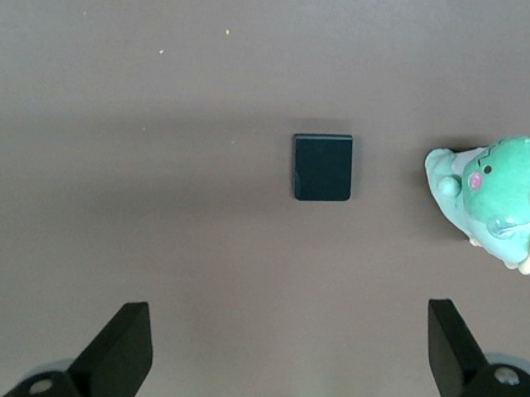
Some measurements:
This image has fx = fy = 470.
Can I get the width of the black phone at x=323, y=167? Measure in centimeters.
7.3 cm
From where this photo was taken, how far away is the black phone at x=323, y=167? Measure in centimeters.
59.1 cm
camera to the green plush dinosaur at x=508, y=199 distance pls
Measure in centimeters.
43.6 cm
